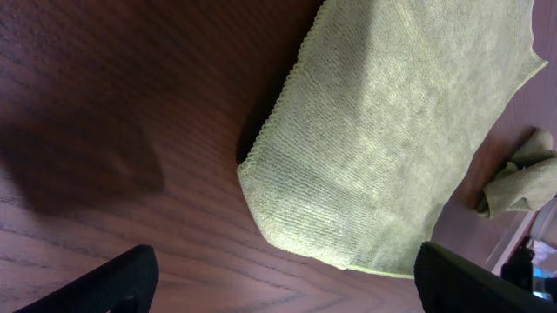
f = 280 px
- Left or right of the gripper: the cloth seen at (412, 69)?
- Right.
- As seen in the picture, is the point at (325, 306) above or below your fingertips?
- Below.
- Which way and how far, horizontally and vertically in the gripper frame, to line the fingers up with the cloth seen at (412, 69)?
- Right by 0.089 m and up by 0.043 m.
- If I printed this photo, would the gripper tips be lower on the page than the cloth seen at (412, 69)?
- Yes.
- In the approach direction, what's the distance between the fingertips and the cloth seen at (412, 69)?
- 0.123 m.
